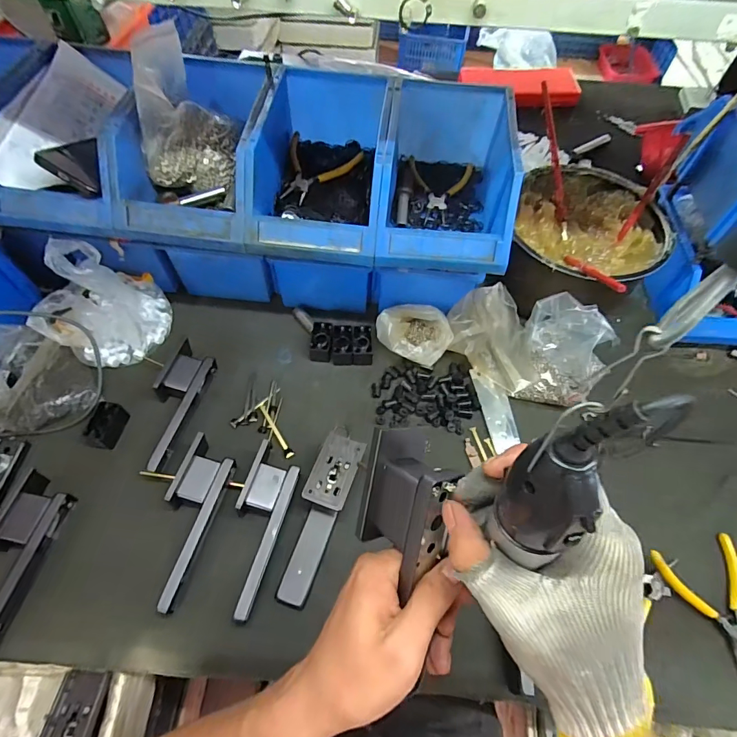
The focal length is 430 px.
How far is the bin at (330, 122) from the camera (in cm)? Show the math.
Opposite edges: (317, 70), (317, 260)
True size ~ 24.3 cm
Size in pixels = 260 - 70 = 190 px
Depth = focal length * true size / size in pixels = 430 * 24.3 / 190 = 55.0 cm
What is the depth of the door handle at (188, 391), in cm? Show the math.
Opposite edges: (205, 357), (143, 473)
True size ~ 17.6 cm
Size in pixels = sqrt((205 - 143)**2 + (473 - 357)**2) = 132 px
Depth = focal length * true size / size in pixels = 430 * 17.6 / 132 = 57.3 cm
